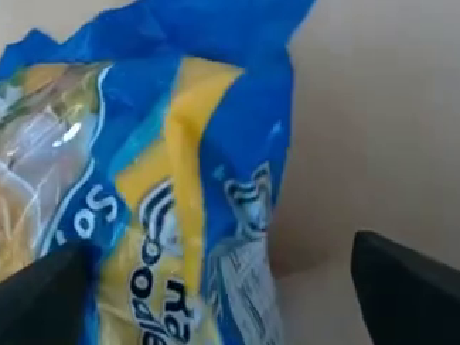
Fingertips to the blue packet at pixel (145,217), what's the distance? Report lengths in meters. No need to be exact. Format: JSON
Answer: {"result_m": 0.03}
